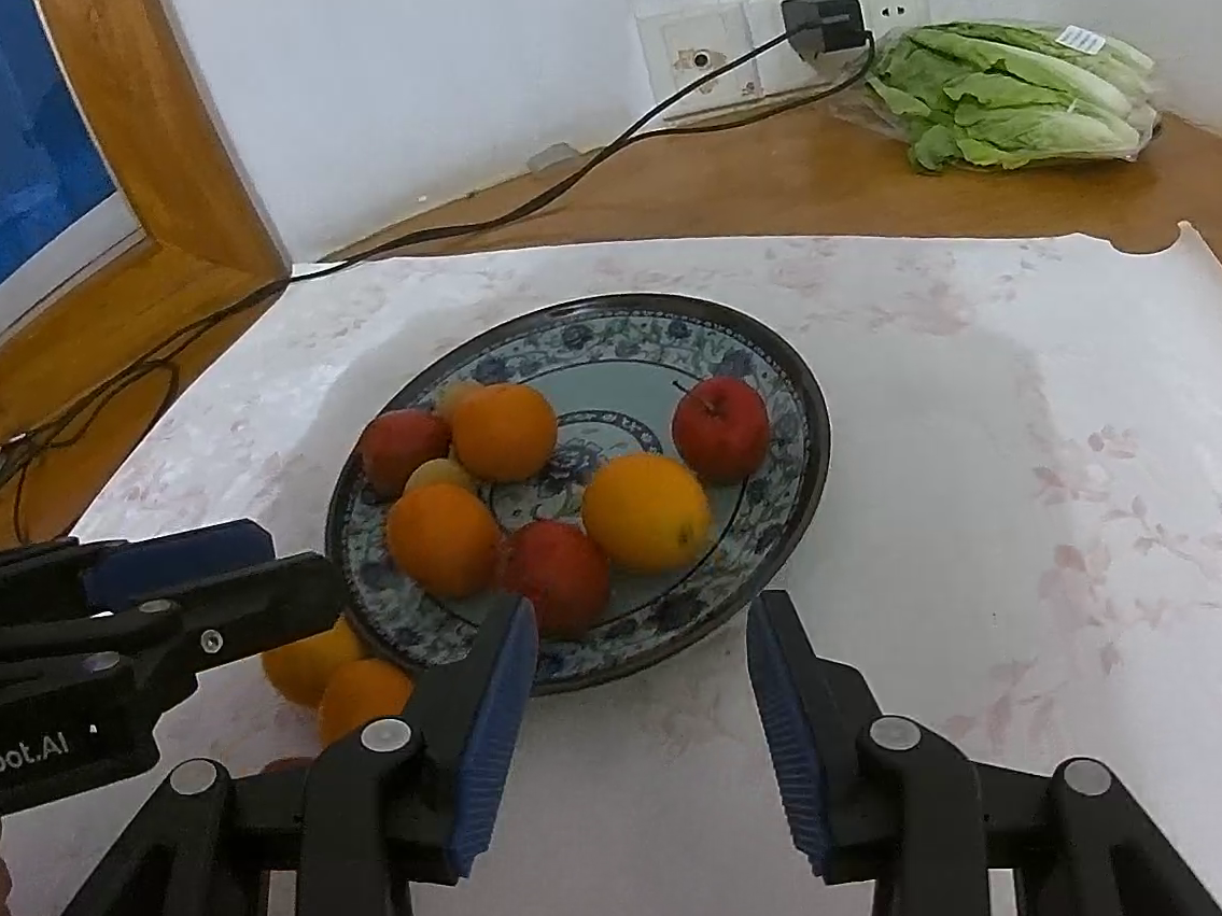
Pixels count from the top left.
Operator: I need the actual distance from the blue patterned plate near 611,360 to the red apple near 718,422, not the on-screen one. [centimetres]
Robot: Approximately 8.8 cm.
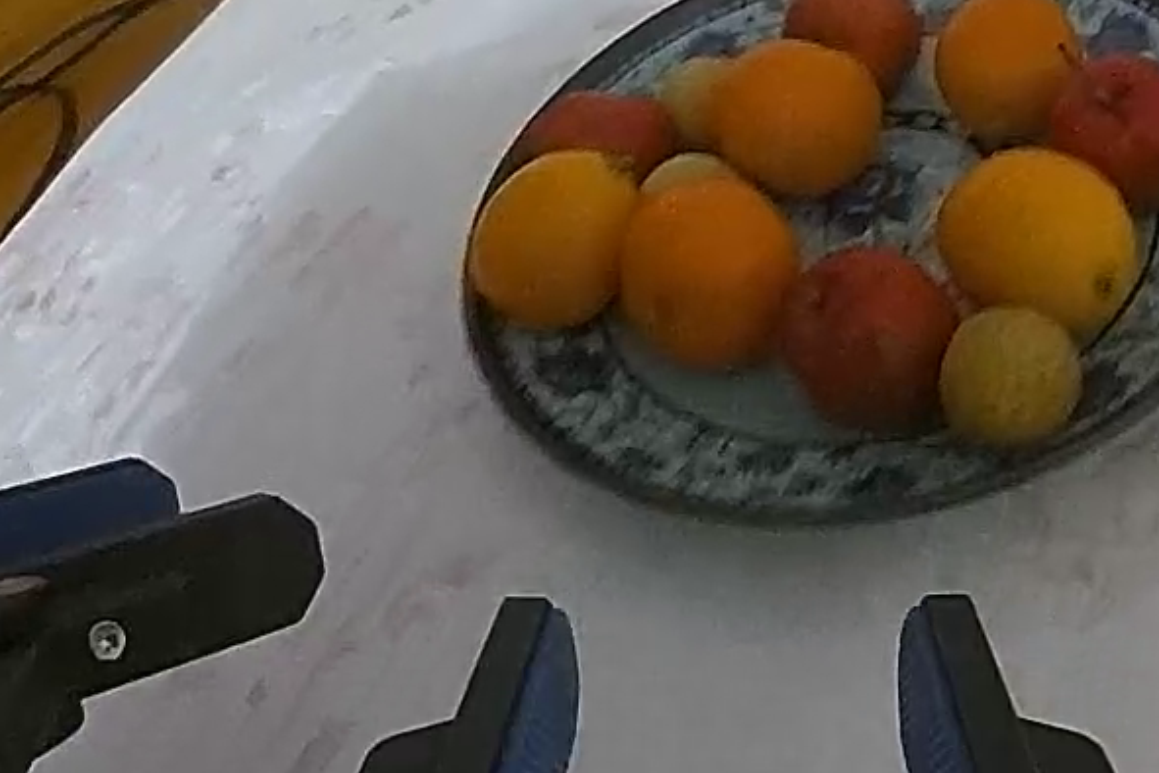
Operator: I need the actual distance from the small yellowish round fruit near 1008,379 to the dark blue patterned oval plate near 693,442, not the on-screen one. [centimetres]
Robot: Approximately 6.3 cm.
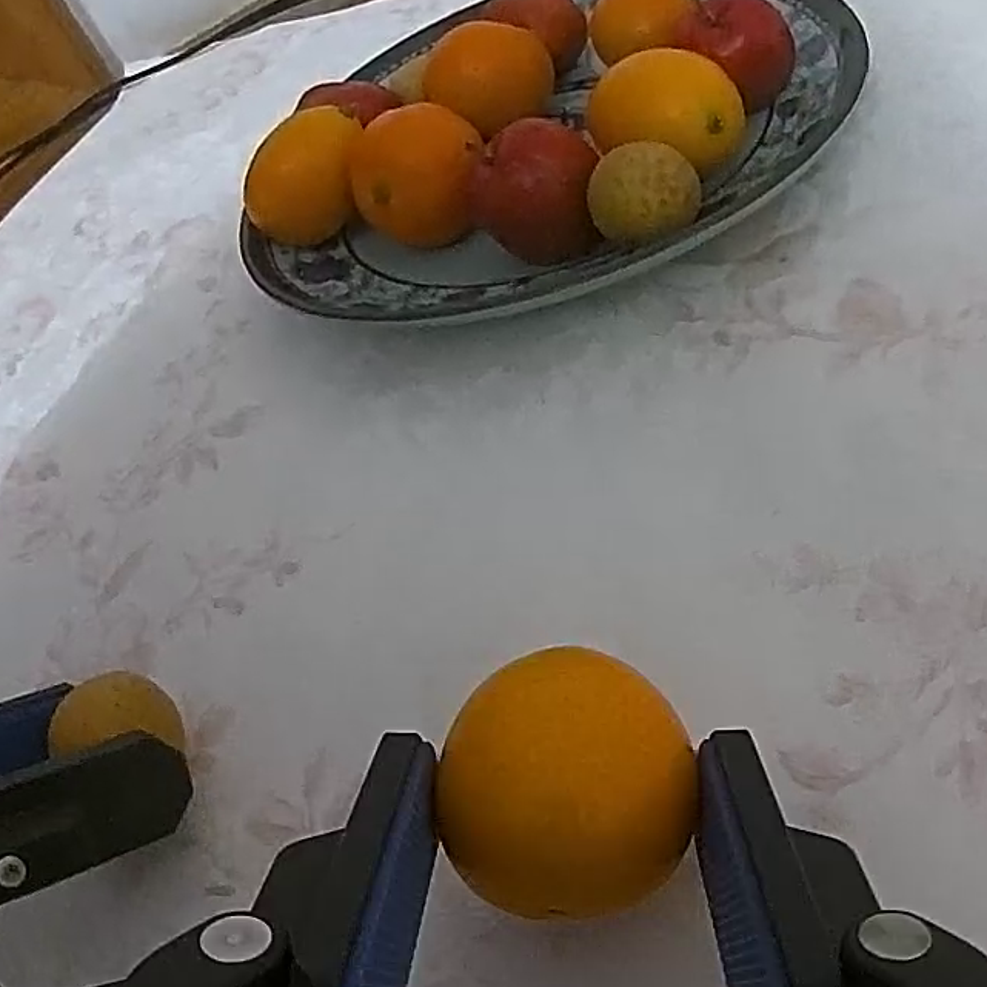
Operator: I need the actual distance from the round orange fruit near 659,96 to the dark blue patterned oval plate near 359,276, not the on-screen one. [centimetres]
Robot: Approximately 8.8 cm.
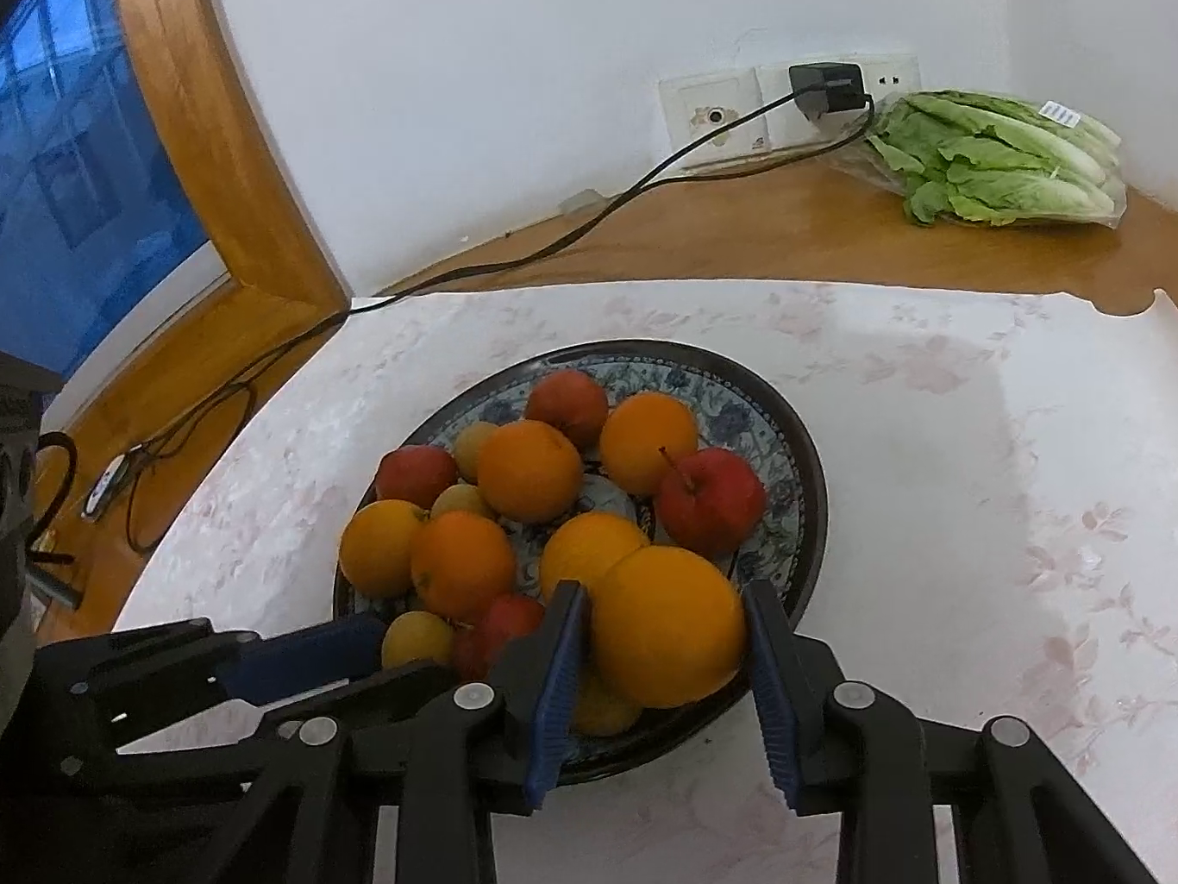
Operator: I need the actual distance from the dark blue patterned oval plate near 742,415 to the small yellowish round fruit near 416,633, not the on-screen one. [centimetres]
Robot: Approximately 13.0 cm.
